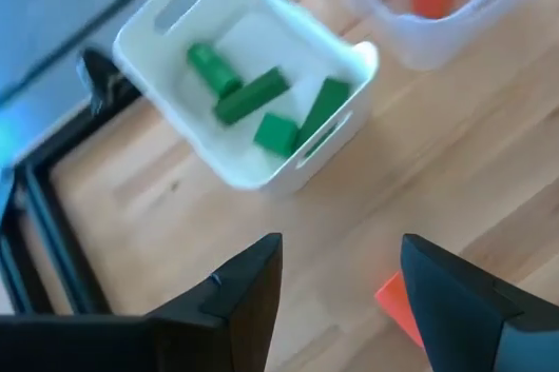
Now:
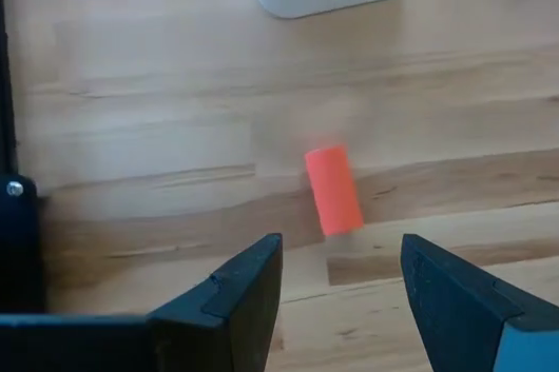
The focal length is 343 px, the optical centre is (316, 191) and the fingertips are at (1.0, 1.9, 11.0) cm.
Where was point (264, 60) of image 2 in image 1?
[299, 232]
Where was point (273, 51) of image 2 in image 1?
[302, 221]
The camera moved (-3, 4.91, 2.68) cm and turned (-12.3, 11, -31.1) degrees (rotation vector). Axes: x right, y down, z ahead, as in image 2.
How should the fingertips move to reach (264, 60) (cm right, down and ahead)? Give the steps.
In image 1: (299, 232)
Lens distortion: small
Corrected for the turn = (299, 232) rotated by (12.3, -11, 31.1) degrees = (235, 128)
Disparity in y = 128 - 60 = 68 px
Pixels from centre = 128 - 191 = -63 px
Depth = (focal length · move down - pixels from centre · move ahead) / disparity = (343 · 4.91 - (-63) · 2.68) / 68 = (1684.13 - (-168.84)) / 68 = 1852.97 / 68 = 27.2 cm
Right of the camera = (x - centre x) · depth / focal length = (264 - 316) · 27.2 / 343 = -4.1 cm
Down from the camera = (y - centre y) · depth / focal length = (60 - 191) · 27.2 / 343 = -10.4 cm
Offset = (right, down, depth) - fingertips = (-4.1, -10.4, 27.2) - (1.0, 1.9, 11.0) = (-5.1, -12.3, 16.2) cm
If I closed now, would that point be between the fingertips? no
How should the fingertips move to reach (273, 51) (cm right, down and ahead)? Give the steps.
In image 1: (302, 221)
Lens distortion: small
Corrected for the turn = (302, 221) rotated by (12.3, -11, 31.1) degrees = (243, 120)
Disparity in y = 120 - 51 = 69 px
Pixels from centre = 120 - 191 = -71 px
Depth = (focal length · move down - pixels from centre · move ahead) / disparity = (343 · 4.91 - (-71) · 2.68) / 69 = (1684.13 - (-190.28)) / 69 = 1874.41 / 69 = 27.2 cm
Right of the camera = (x - centre x) · depth / focal length = (273 - 316) · 27.2 / 343 = -3.4 cm
Down from the camera = (y - centre y) · depth / focal length = (51 - 191) · 27.2 / 343 = -11.1 cm
Offset = (right, down, depth) - fingertips = (-3.4, -11.1, 27.2) - (1.0, 1.9, 11.0) = (-4.4, -13.0, 16.2) cm
If I closed now, would that point be between the fingertips? no
